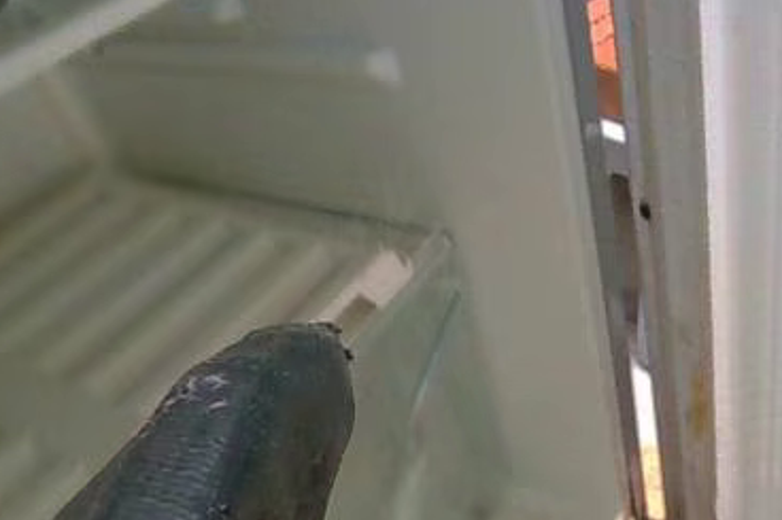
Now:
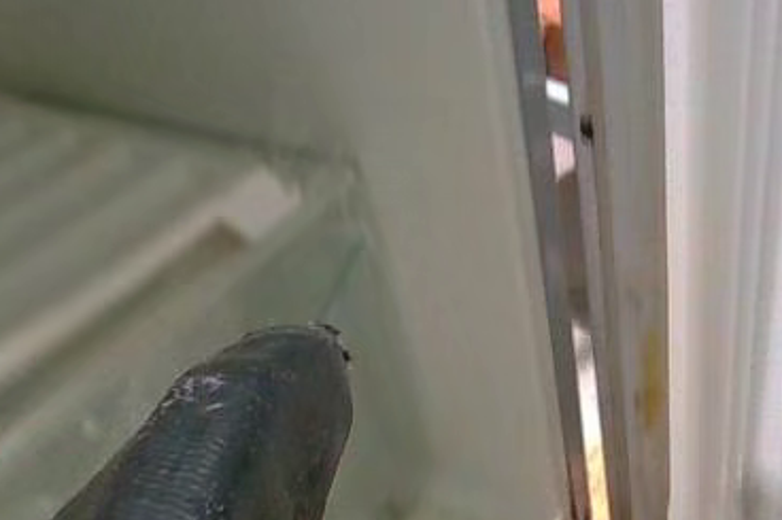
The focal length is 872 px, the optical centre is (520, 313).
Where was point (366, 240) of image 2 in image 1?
[458, 293]
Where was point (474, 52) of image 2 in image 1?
[554, 153]
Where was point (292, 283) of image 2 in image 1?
[404, 334]
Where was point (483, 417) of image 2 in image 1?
[556, 431]
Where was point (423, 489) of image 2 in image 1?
[504, 492]
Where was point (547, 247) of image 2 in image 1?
[611, 296]
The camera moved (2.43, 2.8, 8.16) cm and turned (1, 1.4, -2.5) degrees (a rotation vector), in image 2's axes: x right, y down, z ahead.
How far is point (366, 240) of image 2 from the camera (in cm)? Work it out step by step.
Match in image 1: (458, 293)
Lens distortion: small
Without the rotation = (458, 293) rotated by (-1, -1.4, 2.5) degrees = (437, 305)
Parallax in x = 437 - 366 = 71 px
Pixels from centre = 437 - 520 = -83 px
Depth = (focal length * move right - pixels from centre * move ahead) / parallax = (872 * 2.43 - (-83) * 8.16) / 71 = (2118.96 - (-677.28)) / 71 = 2796.24 / 71 = 39.4 cm
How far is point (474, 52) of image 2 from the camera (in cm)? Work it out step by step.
Match in image 1: (554, 153)
Lens distortion: small
Without the rotation = (554, 153) rotated by (-1, -1.4, 2.5) degrees = (539, 170)
Parallax in y = 170 - 52 = 118 px
Pixels from centre = 170 - 313 = -143 px
Depth = (focal length * move down - pixels from centre * move ahead) / parallax = (872 * 2.8 - (-143) * 8.16) / 118 = (2441.6 - (-1166.88)) / 118 = 3608.48 / 118 = 30.6 cm
